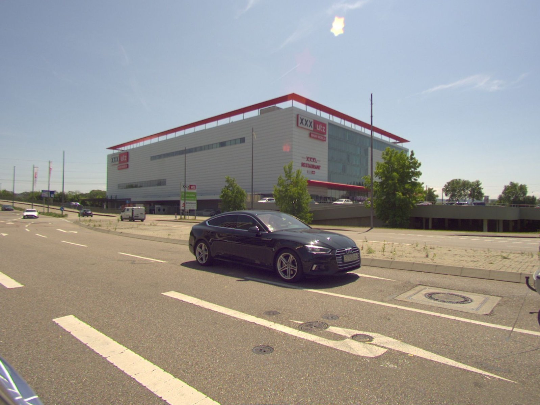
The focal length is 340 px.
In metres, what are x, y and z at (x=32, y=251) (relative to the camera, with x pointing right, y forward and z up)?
(-8.21, 11.69, -1.66)

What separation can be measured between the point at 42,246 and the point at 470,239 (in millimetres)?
21776

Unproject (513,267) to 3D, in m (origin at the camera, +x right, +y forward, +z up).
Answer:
(5.09, 7.00, -1.30)

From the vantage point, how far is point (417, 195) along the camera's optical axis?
31735 mm

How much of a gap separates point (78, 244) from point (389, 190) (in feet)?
87.4

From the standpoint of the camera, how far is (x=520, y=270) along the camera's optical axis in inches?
259

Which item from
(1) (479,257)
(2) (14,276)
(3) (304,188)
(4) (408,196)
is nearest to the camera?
(2) (14,276)

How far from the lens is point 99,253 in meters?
11.3

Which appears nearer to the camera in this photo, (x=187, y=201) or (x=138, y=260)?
(x=138, y=260)

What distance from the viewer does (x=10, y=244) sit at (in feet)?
46.8

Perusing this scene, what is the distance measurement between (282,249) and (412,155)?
29.3 m

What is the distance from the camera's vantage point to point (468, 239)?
65.7ft

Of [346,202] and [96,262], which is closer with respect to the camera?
[96,262]

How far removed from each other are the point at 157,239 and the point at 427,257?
11.4 meters

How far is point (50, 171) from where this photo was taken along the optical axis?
72.6 m

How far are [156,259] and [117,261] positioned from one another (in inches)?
40.9

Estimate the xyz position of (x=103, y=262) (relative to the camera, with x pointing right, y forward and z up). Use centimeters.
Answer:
(-456, 924, -159)

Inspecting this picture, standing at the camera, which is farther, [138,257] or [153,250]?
[153,250]

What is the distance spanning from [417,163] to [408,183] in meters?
2.09

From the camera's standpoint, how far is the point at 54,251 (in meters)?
11.7

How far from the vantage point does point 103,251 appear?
464 inches

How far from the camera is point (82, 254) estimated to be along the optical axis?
36.1ft

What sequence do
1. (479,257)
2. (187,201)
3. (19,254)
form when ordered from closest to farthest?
1. (479,257)
2. (19,254)
3. (187,201)
